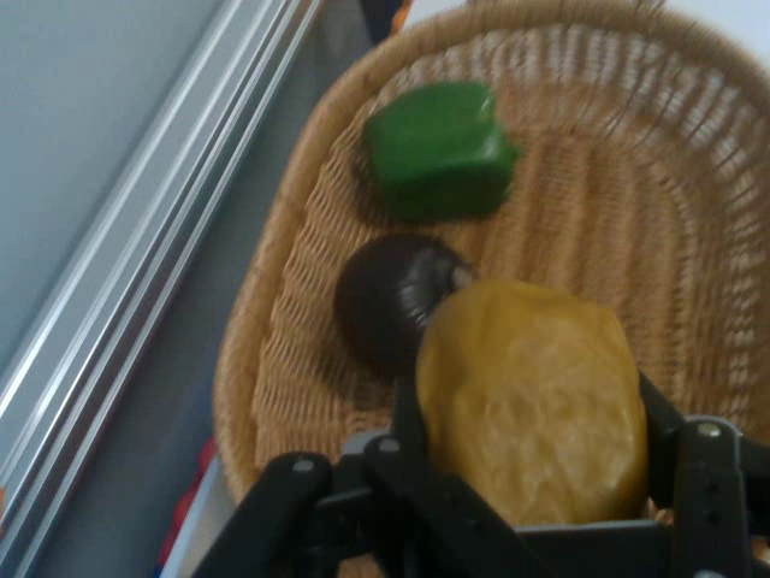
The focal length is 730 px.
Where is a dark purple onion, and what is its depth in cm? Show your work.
Position in the image: (392, 300)
Endpoints: (355, 359), (429, 236)
Size in the image = sqrt((429 - 355)**2 + (359 - 236)**2) = 144 px
Physical size ~ 7.3 cm
Depth = focal length * physical size / size in the image = 730 * 7.3 / 144 = 37.0 cm
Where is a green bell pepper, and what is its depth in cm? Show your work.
Position in the image: (440, 151)
Endpoints: (366, 158), (512, 144)
Size in the image = sqrt((512 - 366)**2 + (158 - 144)**2) = 147 px
Physical size ~ 8.3 cm
Depth = focal length * physical size / size in the image = 730 * 8.3 / 147 = 41.2 cm
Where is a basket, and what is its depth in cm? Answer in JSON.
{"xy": [626, 217], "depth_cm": 41.2}
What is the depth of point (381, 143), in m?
0.41
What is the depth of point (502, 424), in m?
0.14
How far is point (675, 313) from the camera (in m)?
0.38
